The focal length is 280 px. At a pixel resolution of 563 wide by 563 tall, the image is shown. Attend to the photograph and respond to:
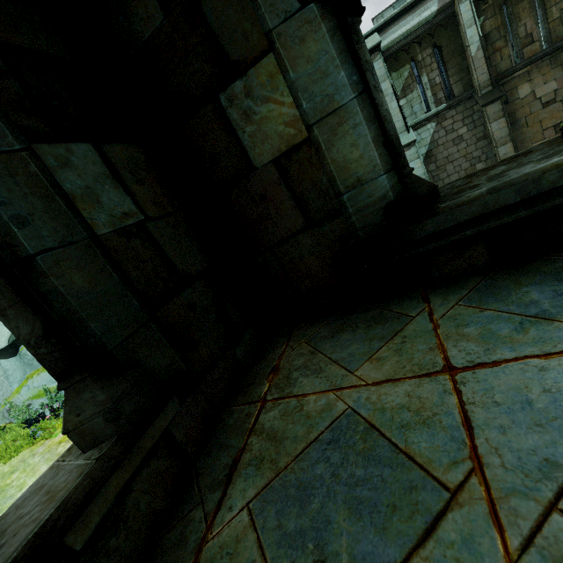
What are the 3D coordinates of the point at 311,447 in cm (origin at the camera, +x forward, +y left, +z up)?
(105, -11, -62)

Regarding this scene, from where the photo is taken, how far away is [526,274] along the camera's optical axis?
4.28ft

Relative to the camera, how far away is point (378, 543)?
0.71 metres

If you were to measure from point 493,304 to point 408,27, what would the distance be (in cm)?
1668

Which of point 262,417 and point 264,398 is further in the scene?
point 264,398

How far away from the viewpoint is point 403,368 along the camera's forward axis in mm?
1175

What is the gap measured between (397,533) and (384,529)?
32mm

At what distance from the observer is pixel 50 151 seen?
1.18m

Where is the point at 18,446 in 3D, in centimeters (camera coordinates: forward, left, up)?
(1490, 1390, -873)

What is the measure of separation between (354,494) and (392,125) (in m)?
1.60

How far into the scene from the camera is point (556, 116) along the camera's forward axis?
12.4 metres

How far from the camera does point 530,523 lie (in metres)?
0.61

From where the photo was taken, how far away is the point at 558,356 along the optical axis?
90 cm

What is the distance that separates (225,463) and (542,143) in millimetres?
2235

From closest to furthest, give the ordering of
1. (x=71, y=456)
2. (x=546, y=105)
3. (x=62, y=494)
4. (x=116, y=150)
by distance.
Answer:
(x=62, y=494), (x=71, y=456), (x=116, y=150), (x=546, y=105)

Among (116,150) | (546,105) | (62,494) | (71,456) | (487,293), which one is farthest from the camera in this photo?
(546,105)

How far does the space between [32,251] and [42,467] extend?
1882cm

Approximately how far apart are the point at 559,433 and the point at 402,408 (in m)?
0.41

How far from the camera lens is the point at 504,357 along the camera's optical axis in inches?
39.0

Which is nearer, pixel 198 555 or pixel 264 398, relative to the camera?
pixel 198 555

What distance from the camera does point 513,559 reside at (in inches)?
22.8

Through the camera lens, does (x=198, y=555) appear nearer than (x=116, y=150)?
Yes

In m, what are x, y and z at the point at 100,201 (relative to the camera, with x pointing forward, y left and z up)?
(1.31, 0.84, 0.37)
